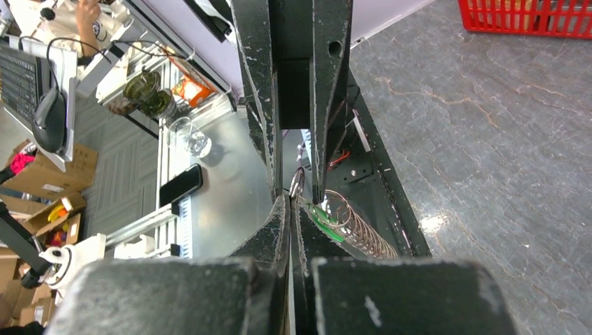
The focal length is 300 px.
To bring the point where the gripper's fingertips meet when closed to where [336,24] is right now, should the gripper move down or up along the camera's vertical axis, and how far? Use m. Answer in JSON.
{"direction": "up", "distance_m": 0.093}

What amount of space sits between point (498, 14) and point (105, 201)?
9.036ft

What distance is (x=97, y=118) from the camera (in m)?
3.143

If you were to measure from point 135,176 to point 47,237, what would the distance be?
3.006 feet

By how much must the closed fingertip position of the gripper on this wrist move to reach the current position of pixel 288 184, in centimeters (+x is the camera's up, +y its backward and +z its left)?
(-1.8, -50.3, 1.1)

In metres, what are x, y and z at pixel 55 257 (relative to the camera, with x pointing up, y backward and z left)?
(-0.225, -0.744, 0.598)

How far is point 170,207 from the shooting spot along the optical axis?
768 millimetres

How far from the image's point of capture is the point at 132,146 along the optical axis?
257.9cm

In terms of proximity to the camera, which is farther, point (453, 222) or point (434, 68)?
point (434, 68)

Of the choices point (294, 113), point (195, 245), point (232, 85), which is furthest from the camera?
point (232, 85)

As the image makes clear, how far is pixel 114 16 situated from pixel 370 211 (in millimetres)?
660

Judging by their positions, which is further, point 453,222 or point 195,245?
point 195,245

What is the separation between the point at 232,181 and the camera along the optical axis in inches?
28.92

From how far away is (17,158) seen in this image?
2503 millimetres

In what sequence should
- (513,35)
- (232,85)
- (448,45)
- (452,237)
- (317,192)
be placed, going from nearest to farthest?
(317,192) < (452,237) < (513,35) < (448,45) < (232,85)

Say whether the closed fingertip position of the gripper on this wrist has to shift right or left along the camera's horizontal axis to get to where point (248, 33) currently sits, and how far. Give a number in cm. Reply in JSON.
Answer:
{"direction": "left", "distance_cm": 2.3}

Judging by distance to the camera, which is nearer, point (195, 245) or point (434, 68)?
point (434, 68)

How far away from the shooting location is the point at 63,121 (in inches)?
18.67

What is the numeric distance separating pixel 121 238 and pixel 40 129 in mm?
444

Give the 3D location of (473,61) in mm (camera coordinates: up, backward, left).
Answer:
(204, -572, -343)

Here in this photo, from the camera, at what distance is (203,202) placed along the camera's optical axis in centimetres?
75.4

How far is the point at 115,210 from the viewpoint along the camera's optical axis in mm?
2316

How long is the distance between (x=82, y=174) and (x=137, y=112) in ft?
3.501

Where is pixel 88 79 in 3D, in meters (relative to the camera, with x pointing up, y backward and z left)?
(0.190, -0.635, 0.440)

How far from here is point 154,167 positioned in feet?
7.519

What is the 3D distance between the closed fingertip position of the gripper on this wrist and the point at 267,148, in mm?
31

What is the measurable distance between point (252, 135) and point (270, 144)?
0.062 meters
